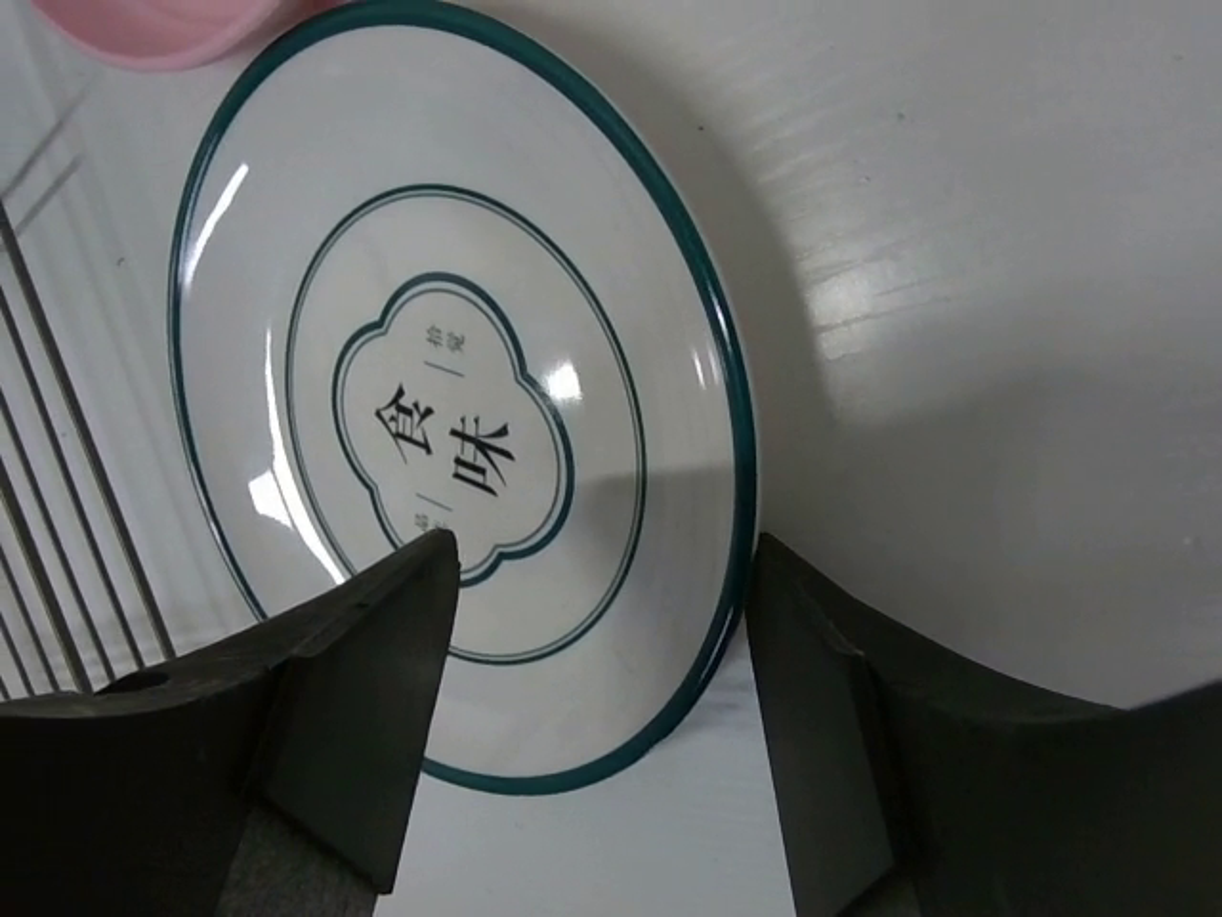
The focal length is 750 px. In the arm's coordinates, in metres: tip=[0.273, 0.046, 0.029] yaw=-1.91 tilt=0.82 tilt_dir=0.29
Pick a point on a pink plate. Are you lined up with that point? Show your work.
Pink plate: at (125, 33)
Going straight down, the gripper lands at: (636, 529)
Offset right in the image ~ -0.147 m
Offset up in the image ~ 0.115 m
Image right, in the arm's axes = (cos(yaw), sin(yaw)) = (cos(-1.91), sin(-1.91)) = (-0.333, -0.943)
Image up, in the arm's axes = (-sin(yaw), cos(yaw)) = (0.943, -0.333)
Move = offset right * image right + offset up * image up = -0.147 * (-0.333, -0.943) + 0.115 * (0.943, -0.333) = (0.157, 0.100) m
Goal = tip + move = (0.273, 0.046) + (0.157, 0.100) = (0.430, 0.146) m
Distance to move = sqrt(0.157**2 + 0.100**2) = 0.186 m
Lined up (within 0.02 m)? 0.186 >= 0.02, so no
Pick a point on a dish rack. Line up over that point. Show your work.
Dish rack: at (79, 602)
Going straight down, the gripper lands at: (636, 529)
Offset right in the image ~ -0.282 m
Offset up in the image ~ -0.086 m
Image right, in the arm's axes = (cos(yaw), sin(yaw)) = (cos(-1.91), sin(-1.91)) = (-0.333, -0.943)
Image up, in the arm's axes = (-sin(yaw), cos(yaw)) = (0.943, -0.333)
Move = offset right * image right + offset up * image up = -0.282 * (-0.333, -0.943) + (-0.086) * (0.943, -0.333) = (0.013, 0.295) m
Goal = tip + move = (0.273, 0.046) + (0.013, 0.295) = (0.286, 0.341) m
Distance to move = sqrt(0.013**2 + 0.295**2) = 0.295 m
Lined up already (within 0.02 m)? 0.295 >= 0.02, so no
